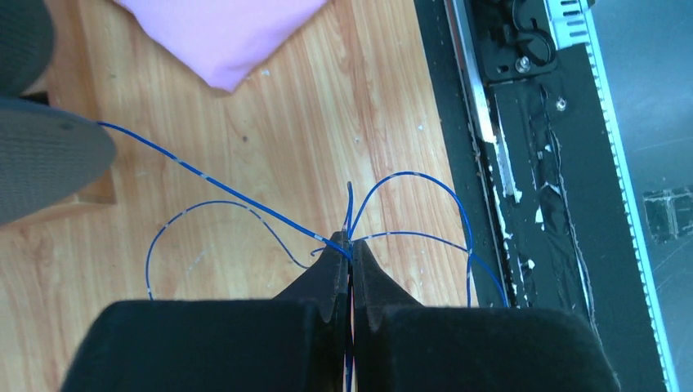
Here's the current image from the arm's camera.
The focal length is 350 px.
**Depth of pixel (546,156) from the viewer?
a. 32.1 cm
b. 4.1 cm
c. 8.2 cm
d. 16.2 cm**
a. 32.1 cm

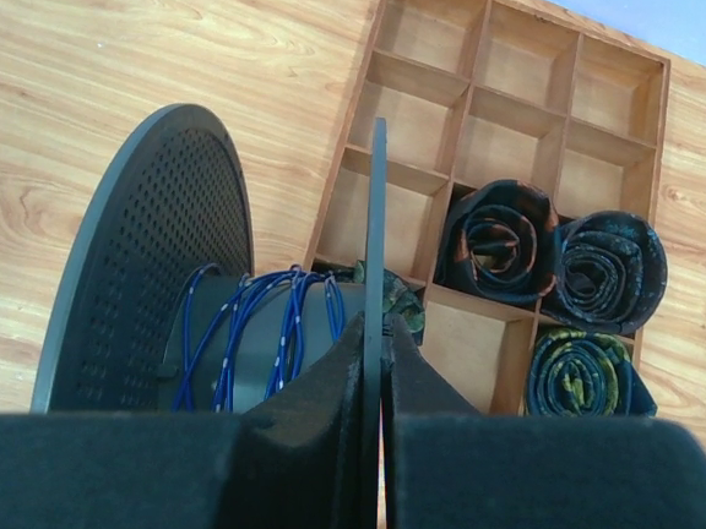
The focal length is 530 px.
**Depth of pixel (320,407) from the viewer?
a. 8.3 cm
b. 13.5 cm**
a. 8.3 cm

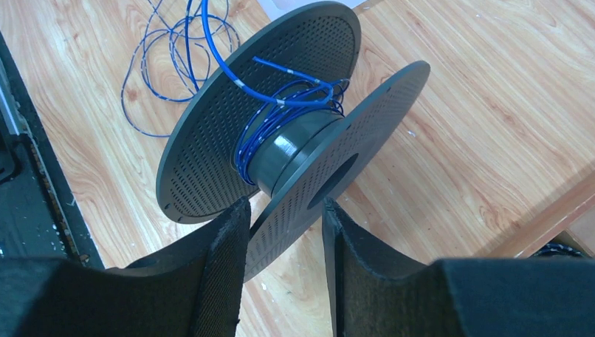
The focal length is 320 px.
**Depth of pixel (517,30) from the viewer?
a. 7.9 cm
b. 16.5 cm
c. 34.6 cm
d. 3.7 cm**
c. 34.6 cm

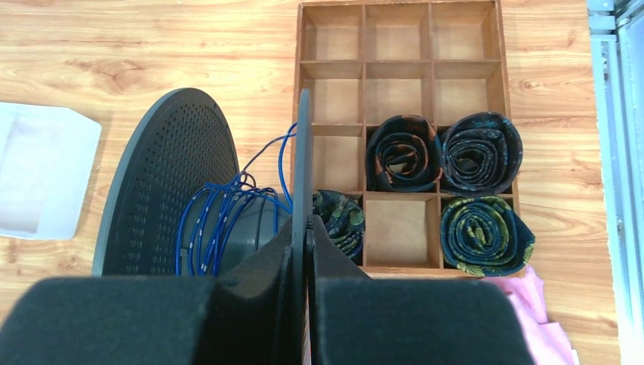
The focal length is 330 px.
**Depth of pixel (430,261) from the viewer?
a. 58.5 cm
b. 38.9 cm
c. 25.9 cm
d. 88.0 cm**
b. 38.9 cm

